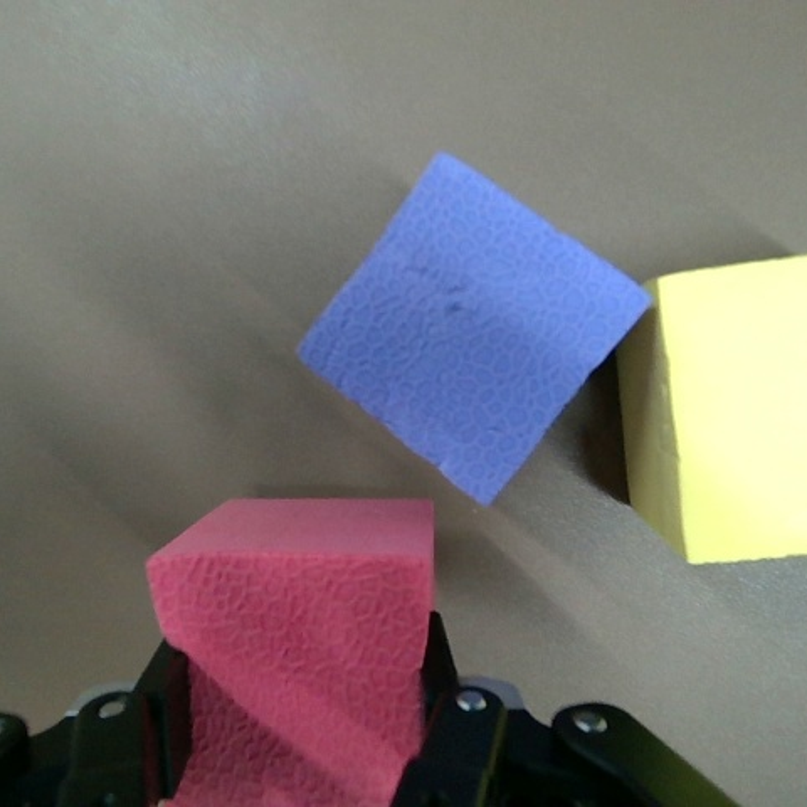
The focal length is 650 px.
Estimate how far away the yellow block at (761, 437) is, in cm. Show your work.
Actual size ~ 6.2 cm
Endpoints: (748, 264), (771, 557)
Size in the image = sqrt((771 - 748)**2 + (557 - 264)**2) = 294 px
Distance from the camera = focal length * actual size / size in the image = 650 * 6.2 / 294 = 13.7 cm
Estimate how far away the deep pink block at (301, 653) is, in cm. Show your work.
Actual size ~ 4.9 cm
Endpoints: (187, 653), (422, 653)
Size in the image = 422 - 187 = 235 px
Distance from the camera = focal length * actual size / size in the image = 650 * 4.9 / 235 = 13.6 cm
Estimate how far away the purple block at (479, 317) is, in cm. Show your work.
Actual size ~ 5.7 cm
Endpoints: (396, 433), (547, 223)
Size in the image = sqrt((547 - 396)**2 + (433 - 223)**2) = 259 px
Distance from the camera = focal length * actual size / size in the image = 650 * 5.7 / 259 = 14.3 cm
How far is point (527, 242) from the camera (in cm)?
14.2
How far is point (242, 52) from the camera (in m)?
0.219
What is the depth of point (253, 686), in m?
0.134
